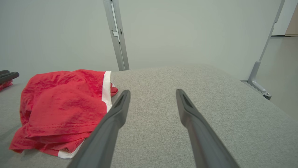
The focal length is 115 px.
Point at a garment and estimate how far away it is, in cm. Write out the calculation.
Location: (63, 102)
Edge pixels: (58, 157), (69, 71)
Size in the image = √((69 − 58)² + (157 − 71)²) = 87 px
True size ≈ 16.3 cm
Distance = focal length × true size ÷ size in the image = 115 × 16.3 ÷ 87 = 21.5 cm
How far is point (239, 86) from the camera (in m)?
0.335
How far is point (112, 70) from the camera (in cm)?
73.3
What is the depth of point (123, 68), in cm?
73.2
